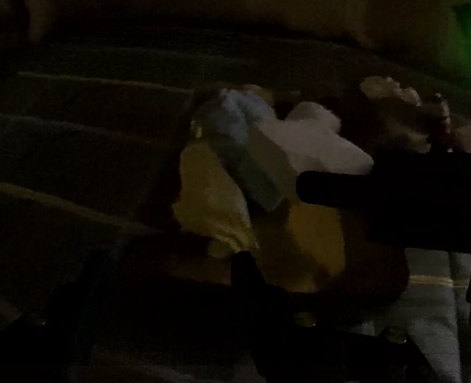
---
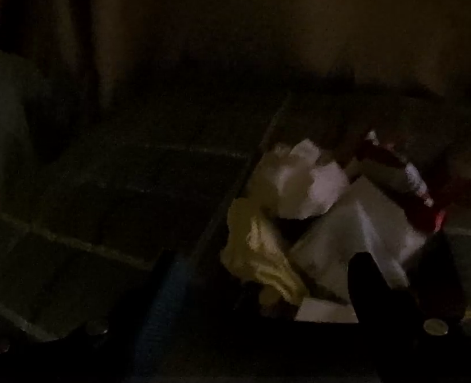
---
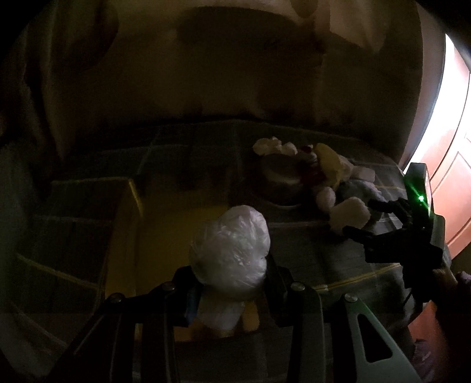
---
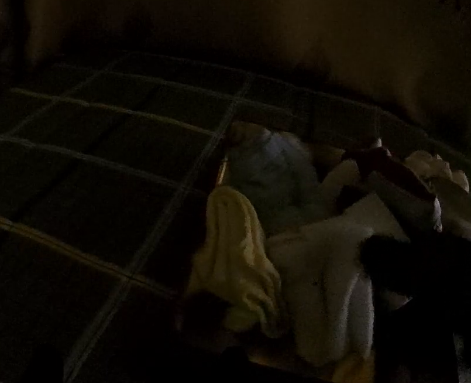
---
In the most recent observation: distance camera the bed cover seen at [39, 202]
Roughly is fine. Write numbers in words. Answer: Twenty-seven centimetres
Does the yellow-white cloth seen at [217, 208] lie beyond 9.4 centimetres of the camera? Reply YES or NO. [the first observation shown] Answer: YES
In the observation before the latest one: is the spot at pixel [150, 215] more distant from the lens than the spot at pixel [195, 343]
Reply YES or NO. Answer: YES
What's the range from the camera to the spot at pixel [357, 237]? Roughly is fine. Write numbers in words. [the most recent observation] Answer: Twenty centimetres
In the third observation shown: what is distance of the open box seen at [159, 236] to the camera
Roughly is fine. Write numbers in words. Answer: Twenty-six centimetres
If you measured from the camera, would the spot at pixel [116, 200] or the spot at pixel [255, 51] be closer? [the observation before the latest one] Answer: The spot at pixel [116, 200]
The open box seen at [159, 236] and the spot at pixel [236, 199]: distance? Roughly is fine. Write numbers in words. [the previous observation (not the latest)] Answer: Fifteen centimetres
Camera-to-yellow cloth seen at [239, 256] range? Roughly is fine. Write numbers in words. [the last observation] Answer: Nineteen centimetres
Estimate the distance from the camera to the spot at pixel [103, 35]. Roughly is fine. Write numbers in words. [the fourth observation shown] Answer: Fifty-seven centimetres
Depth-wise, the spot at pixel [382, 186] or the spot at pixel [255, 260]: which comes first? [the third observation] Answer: The spot at pixel [255, 260]
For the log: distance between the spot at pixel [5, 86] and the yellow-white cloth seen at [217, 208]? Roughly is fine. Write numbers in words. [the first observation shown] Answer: Forty-two centimetres
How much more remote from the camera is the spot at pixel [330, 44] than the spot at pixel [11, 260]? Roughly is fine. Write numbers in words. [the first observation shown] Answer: Thirty-three centimetres
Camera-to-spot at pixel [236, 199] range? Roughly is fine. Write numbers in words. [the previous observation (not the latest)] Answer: Thirty-two centimetres
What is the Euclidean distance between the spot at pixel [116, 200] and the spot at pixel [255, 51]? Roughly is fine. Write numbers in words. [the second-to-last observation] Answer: Fifty-two centimetres
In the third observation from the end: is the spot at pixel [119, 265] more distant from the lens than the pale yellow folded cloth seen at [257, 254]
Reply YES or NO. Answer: YES
